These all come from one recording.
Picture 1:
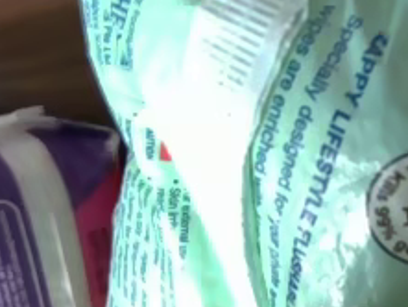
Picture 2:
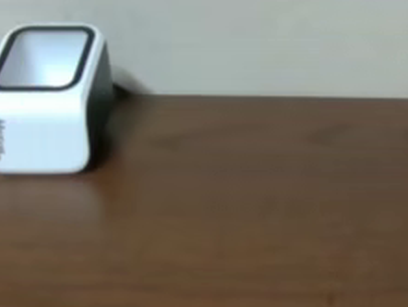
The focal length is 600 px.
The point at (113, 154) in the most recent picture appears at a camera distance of 21in.
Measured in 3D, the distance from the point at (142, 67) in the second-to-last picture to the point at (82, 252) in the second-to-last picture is 3in.
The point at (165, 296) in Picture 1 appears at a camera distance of 4in.
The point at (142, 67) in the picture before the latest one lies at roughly 4in from the camera.
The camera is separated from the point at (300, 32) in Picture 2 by 23in.
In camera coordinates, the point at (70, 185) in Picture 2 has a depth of 19in.
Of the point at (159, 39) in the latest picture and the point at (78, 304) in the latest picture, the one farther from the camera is the point at (159, 39) in the latest picture.
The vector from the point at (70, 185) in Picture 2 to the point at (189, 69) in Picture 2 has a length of 8in.
